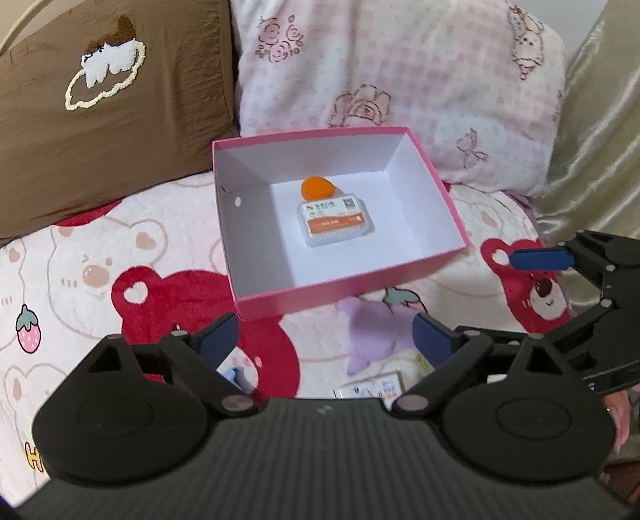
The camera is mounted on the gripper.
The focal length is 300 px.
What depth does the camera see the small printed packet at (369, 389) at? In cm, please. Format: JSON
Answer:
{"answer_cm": 32.6}
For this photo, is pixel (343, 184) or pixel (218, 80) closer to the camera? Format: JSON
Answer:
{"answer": "pixel (218, 80)"}
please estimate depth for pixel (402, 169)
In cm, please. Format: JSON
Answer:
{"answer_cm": 45.7}
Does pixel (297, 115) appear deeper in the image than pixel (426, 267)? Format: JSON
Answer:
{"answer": true}
